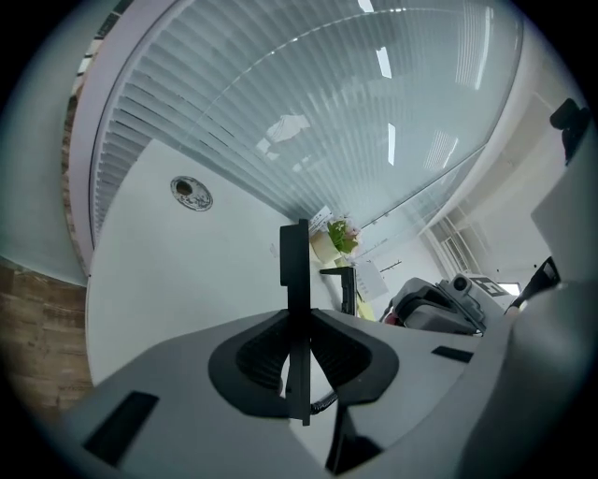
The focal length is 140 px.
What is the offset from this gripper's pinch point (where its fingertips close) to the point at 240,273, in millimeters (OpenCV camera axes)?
(-88, -9, 75)

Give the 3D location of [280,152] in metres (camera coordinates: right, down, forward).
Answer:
(-0.040, -0.201, 0.285)

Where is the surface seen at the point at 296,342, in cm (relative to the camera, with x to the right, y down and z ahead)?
(-0.1, 8.0, 9.7)

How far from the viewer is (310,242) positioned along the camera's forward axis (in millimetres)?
542

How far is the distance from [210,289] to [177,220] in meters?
0.090

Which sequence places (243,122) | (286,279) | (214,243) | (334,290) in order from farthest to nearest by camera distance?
1. (334,290)
2. (243,122)
3. (214,243)
4. (286,279)

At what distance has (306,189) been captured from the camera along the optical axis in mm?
422

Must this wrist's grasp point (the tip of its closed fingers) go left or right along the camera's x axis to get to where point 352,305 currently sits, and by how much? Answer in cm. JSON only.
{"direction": "right", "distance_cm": 15.5}

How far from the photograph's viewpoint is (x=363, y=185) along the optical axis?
50.3cm

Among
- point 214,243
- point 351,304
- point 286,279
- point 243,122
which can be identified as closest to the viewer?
point 286,279

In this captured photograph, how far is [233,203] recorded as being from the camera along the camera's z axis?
24.7cm

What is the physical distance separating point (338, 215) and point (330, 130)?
0.400m

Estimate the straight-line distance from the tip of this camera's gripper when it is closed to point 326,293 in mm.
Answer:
324

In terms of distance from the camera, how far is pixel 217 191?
222 millimetres

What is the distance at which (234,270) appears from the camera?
0.176 metres

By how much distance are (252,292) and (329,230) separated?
1.316ft

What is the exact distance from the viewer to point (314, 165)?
1.149 feet

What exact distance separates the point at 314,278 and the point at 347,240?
198 millimetres

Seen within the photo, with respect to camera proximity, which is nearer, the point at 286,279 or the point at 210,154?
the point at 286,279

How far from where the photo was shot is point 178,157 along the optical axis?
17.0 centimetres

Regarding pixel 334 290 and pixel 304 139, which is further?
pixel 334 290

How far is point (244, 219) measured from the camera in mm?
254

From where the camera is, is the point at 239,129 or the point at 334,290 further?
the point at 334,290

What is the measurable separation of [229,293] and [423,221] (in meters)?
2.286

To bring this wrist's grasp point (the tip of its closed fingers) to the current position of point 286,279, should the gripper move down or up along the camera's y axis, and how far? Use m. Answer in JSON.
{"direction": "up", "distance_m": 0.025}

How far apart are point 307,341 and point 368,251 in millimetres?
1690

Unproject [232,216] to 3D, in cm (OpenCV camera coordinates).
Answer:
(-11.3, -4.2, 22.7)
